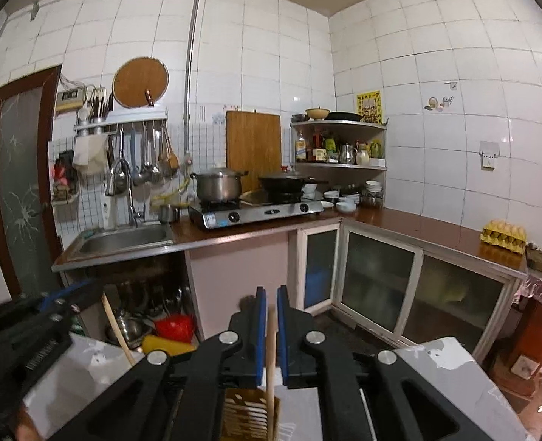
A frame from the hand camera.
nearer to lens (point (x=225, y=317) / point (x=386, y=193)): point (x=225, y=317)
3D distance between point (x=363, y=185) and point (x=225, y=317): 144.0 cm
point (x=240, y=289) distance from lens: 117.0 cm
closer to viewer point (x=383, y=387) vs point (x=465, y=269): point (x=383, y=387)
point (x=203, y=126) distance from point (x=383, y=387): 158.9 cm
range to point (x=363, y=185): 179.7 cm
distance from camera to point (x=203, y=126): 140.8 cm
